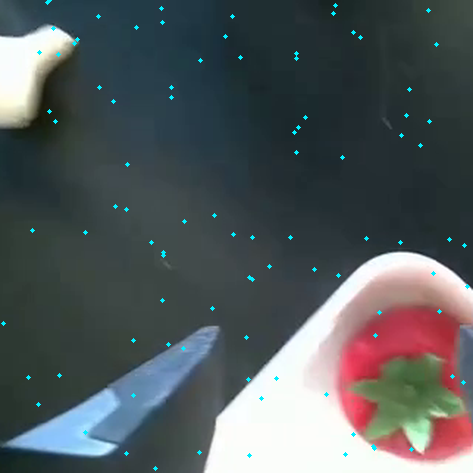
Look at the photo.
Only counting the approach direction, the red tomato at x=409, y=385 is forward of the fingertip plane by 64 millimeters.
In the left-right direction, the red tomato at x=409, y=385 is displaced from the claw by 31 millimeters right.
